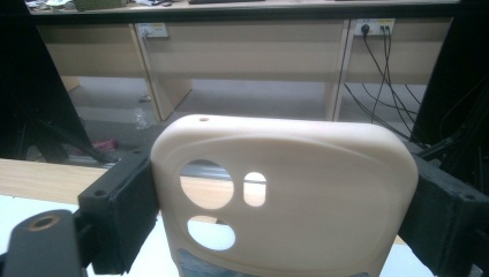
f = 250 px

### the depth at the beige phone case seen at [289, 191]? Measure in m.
approximately 0.078 m

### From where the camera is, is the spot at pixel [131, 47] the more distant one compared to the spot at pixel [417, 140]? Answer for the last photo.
yep

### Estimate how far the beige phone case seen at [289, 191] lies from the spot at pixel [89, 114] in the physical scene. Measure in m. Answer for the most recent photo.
approximately 2.271 m

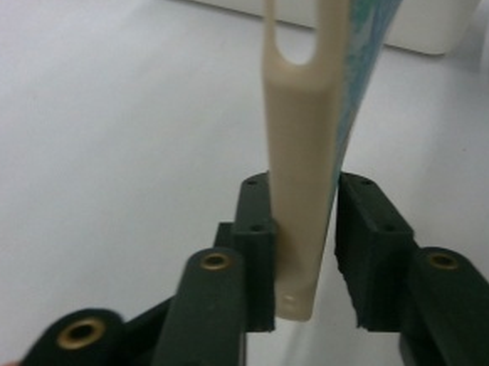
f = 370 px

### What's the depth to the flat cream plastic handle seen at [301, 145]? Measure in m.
approximately 0.064 m

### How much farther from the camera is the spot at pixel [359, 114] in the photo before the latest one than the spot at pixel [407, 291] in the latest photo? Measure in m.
1.717 m

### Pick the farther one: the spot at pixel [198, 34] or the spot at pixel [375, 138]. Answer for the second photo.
the spot at pixel [198, 34]

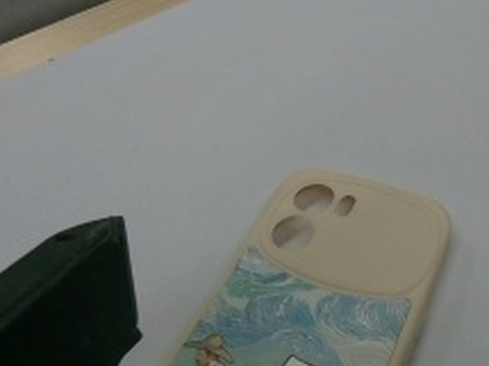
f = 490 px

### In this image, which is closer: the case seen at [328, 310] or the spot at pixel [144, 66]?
the case seen at [328, 310]

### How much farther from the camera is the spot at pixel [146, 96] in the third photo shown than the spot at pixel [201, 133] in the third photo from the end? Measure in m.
0.244 m

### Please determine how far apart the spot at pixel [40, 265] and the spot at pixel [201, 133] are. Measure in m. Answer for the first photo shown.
approximately 0.047 m

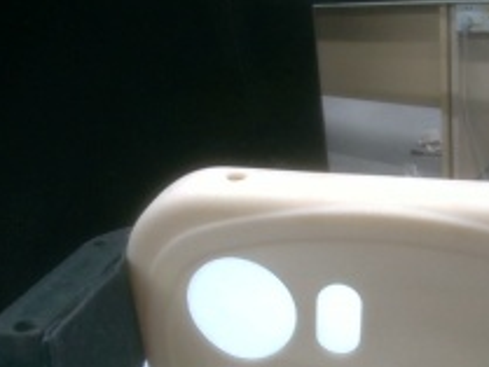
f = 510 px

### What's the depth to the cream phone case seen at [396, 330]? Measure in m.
approximately 0.075 m

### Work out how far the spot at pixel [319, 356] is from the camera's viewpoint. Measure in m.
approximately 0.080 m

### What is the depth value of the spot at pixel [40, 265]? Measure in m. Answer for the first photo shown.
approximately 0.049 m

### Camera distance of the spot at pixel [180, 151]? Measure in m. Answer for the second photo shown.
approximately 0.212 m

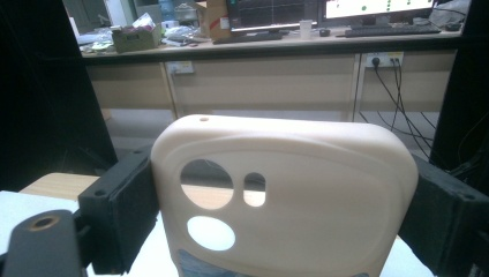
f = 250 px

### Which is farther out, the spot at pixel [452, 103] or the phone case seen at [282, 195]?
the spot at pixel [452, 103]

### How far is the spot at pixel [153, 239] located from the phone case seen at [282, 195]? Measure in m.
approximately 0.367 m

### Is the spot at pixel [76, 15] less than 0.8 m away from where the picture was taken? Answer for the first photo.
nope

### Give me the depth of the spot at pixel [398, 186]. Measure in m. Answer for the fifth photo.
approximately 0.071 m

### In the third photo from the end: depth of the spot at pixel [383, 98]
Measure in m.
approximately 0.279 m

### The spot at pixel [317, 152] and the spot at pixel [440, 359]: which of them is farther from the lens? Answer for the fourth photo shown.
the spot at pixel [317, 152]

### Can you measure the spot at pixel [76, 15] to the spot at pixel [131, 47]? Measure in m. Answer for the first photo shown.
approximately 0.552 m

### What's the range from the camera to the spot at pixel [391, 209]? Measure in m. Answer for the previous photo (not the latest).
approximately 0.070 m

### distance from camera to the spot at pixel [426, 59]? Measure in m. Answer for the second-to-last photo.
approximately 1.698 m

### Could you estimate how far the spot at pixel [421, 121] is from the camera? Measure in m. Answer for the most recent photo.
approximately 1.685 m

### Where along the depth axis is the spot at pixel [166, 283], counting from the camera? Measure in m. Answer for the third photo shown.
approximately 0.220 m

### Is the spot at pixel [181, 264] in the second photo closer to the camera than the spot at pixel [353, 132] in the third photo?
yep

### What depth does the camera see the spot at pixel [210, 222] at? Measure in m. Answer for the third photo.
approximately 0.239 m

